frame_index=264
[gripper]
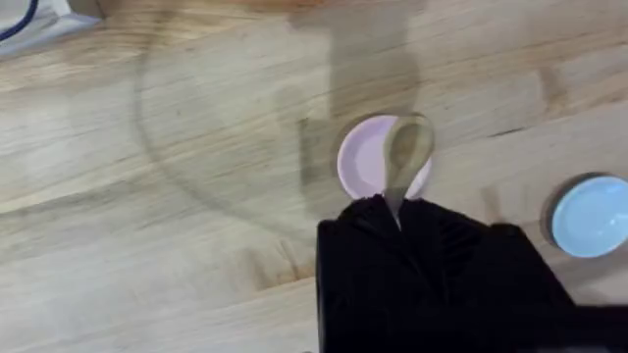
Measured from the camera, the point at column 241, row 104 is 29.0cm away.
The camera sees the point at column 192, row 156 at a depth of 30.1cm.
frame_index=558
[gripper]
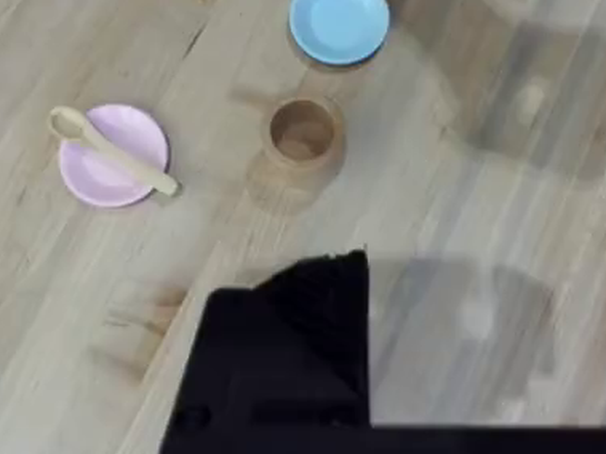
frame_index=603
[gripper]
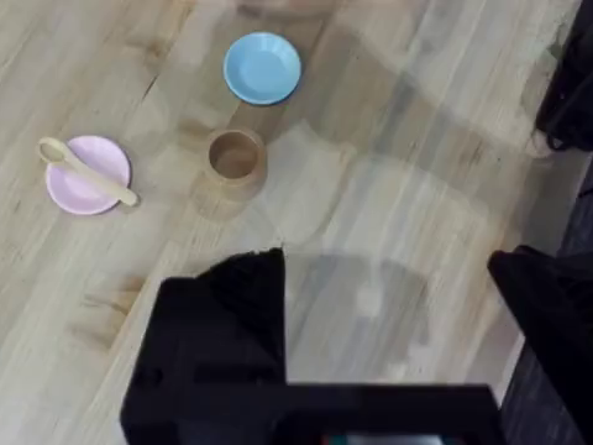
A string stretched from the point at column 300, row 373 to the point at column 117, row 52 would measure 37.4cm.
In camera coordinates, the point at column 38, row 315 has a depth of 41.5cm.
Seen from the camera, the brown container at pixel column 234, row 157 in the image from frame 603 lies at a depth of 42.7cm.
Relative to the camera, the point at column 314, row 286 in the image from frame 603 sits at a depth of 43.8cm.
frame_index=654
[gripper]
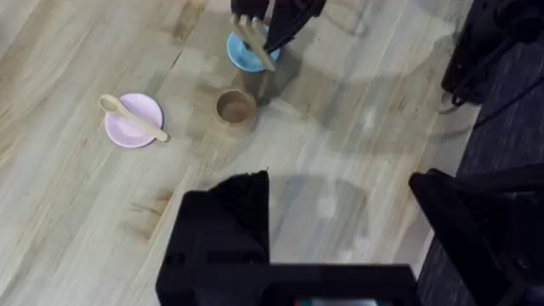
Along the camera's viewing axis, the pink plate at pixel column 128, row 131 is 43.9cm out.
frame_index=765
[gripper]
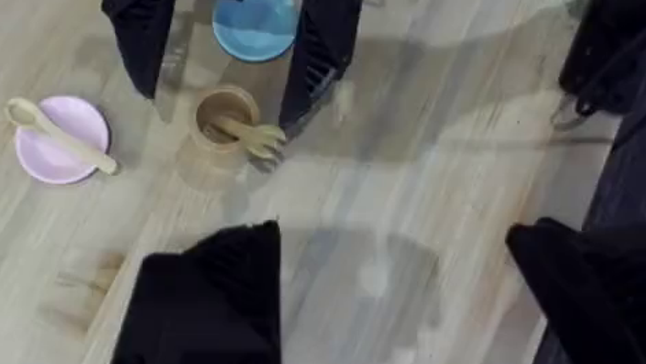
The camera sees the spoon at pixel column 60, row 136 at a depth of 41.7cm.
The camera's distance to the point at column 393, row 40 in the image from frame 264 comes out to 28.2cm.
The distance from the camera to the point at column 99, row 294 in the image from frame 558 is 44.8cm.
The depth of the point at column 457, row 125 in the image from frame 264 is 30.4cm.
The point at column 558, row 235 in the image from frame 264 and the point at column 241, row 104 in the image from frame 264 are 30.9cm apart.
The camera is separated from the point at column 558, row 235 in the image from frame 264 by 32.9cm.
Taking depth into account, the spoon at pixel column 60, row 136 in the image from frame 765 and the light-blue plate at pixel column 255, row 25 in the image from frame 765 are 20.2cm apart.
